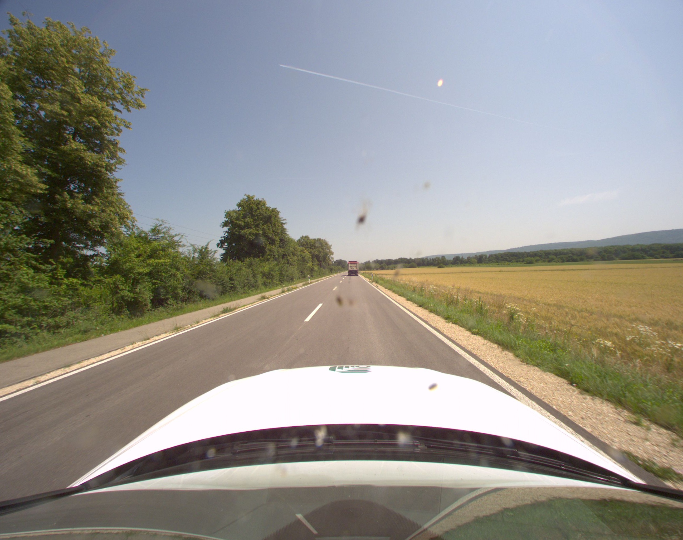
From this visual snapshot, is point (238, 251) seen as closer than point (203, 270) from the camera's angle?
No

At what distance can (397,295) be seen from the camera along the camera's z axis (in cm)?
1548

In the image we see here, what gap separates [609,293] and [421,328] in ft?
39.3

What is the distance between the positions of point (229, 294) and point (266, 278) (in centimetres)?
1074

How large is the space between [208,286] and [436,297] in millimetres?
14181

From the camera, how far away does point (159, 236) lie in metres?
16.0

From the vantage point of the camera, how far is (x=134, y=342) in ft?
22.8

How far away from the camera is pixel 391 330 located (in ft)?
20.8

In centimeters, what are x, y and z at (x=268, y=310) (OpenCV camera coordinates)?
(-325, 173, 1063)

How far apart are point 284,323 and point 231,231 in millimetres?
27944

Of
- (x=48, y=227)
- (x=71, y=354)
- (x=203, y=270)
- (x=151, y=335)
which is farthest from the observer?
(x=203, y=270)

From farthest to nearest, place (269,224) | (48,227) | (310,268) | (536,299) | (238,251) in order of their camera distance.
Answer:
1. (310,268)
2. (269,224)
3. (238,251)
4. (48,227)
5. (536,299)

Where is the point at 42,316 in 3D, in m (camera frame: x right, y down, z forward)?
(-10.06, 1.56, 8.47)

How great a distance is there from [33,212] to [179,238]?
7270 millimetres

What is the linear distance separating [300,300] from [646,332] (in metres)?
11.9

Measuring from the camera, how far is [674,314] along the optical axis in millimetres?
7001

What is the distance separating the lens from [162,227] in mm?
15077

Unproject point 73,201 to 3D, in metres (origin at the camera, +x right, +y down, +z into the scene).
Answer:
(-11.19, -2.71, 10.49)

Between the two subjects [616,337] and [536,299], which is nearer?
[616,337]

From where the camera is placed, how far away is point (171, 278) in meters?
14.0

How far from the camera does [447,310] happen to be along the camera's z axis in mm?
8881

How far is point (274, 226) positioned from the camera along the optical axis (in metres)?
36.7

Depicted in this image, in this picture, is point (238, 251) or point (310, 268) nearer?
point (238, 251)
